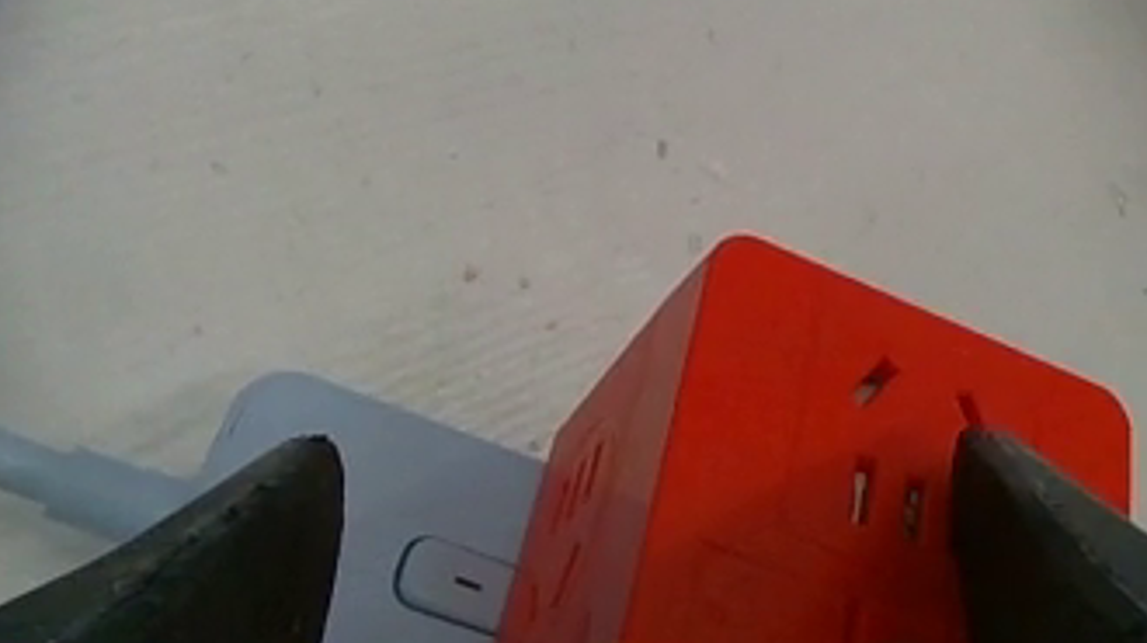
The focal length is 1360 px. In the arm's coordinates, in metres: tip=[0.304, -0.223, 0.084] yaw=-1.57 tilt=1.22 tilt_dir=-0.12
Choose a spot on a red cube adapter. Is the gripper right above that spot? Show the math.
Red cube adapter: pixel (790, 606)
Spot straight below the gripper: (649, 457)
Offset right in the image ~ 0.012 m
Offset up in the image ~ -0.016 m
Image right, in the arm's axes = (cos(yaw), sin(yaw)) = (cos(-1.57), sin(-1.57)) = (0.001, -1.000)
Image up, in the arm's axes = (-sin(yaw), cos(yaw)) = (1.000, 0.001)
Move = offset right * image right + offset up * image up = 0.012 * (0.001, -1.000) + (-0.016) * (1.000, 0.001) = (-0.016, -0.012) m
New position = tip + move = (0.304, -0.223) + (-0.016, -0.012) = (0.288, -0.235) m
Length of the move = sqrt((-0.016)**2 + (-0.012)**2) = 0.02000 m
Lined up (within 0.02 m)? 0.02000 >= 0.02, so no
